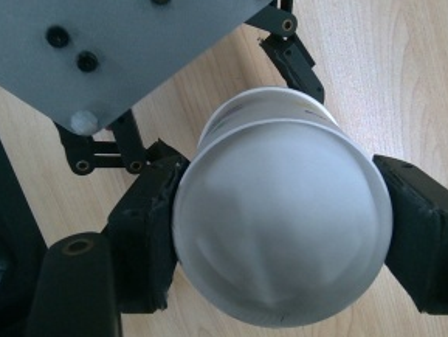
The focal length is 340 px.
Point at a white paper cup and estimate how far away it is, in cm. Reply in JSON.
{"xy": [282, 207], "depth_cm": 7.8}
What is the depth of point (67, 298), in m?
0.054
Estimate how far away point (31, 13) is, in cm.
7.1
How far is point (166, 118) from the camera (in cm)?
26.8
